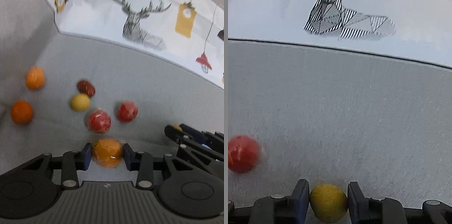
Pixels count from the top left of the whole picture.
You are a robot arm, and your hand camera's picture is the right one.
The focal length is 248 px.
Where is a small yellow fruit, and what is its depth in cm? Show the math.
Pixel: (329, 202)
Edges: (328, 184), (328, 223)
Size in the image = 223 - 184 = 39 px
True size ~ 2.2 cm
Depth = focal length * true size / size in the image = 248 * 2.2 / 39 = 14.0 cm
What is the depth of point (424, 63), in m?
0.26
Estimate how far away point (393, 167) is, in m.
0.19
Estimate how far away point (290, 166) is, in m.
0.20
